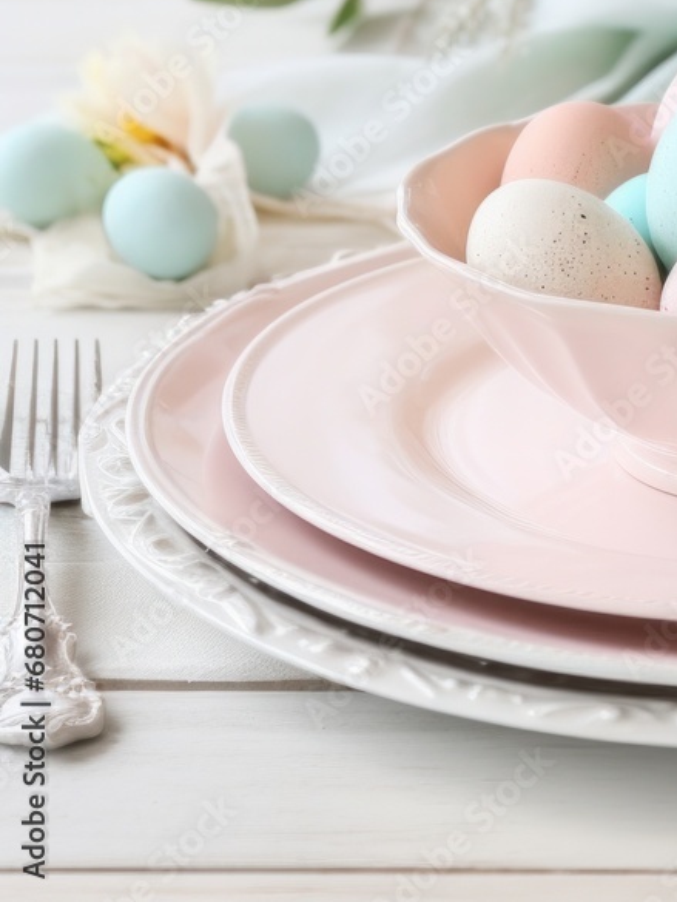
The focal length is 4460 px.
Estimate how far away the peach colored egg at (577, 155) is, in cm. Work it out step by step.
Edges: (510, 149), (651, 158)
Real size ~ 3.2 cm
Size in the image = sqrt((651 - 510)**2 + (158 - 149)**2) = 141 px
Depth = focal length * real size / size in the image = 4460 * 3.2 / 141 = 101.2 cm
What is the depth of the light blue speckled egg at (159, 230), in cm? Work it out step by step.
Edges: (102, 221), (218, 221)
Real size ~ 3.0 cm
Size in the image = 218 - 102 = 116 px
Depth = focal length * real size / size in the image = 4460 * 3.0 / 116 = 115.3 cm
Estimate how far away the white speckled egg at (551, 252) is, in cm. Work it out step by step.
Edges: (467, 230), (659, 269)
Real size ~ 4.2 cm
Size in the image = sqrt((659 - 467)**2 + (269 - 230)**2) = 196 px
Depth = focal length * real size / size in the image = 4460 * 4.2 / 196 = 95.6 cm
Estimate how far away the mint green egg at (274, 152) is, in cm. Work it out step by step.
Edges: (275, 105), (275, 197)
Real size ~ 2.5 cm
Size in the image = 197 - 105 = 92 px
Depth = focal length * real size / size in the image = 4460 * 2.5 / 92 = 121.2 cm
